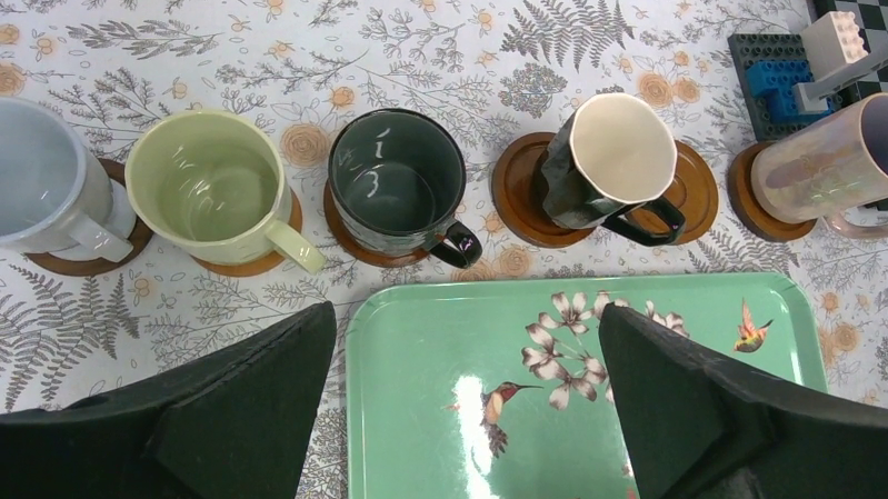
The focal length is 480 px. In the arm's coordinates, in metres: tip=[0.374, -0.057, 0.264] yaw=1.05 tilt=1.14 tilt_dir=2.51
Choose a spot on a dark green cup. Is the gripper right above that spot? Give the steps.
Dark green cup: at (397, 161)
Where the gripper would land: (395, 355)
Gap right in the image ≈ -0.008 m
Gap up in the image ≈ 0.155 m
Image right, in the arm's axes = (cos(yaw), sin(yaw)) = (cos(1.05), sin(1.05)) = (0.498, 0.867)
Image up, in the arm's axes = (-sin(yaw), cos(yaw)) = (-0.867, 0.498)
Move = gap right × image right + gap up × image up = -0.008 × (0.498, 0.867) + 0.155 × (-0.867, 0.498) = (-0.138, 0.070) m
New position = tip + move = (0.374, -0.057) + (-0.138, 0.070) = (0.236, 0.013) m
Distance to move = √((-0.138)² + 0.070²) = 0.155 m
Lined up (within 0.02 m)? 0.155 ≥ 0.02, so no
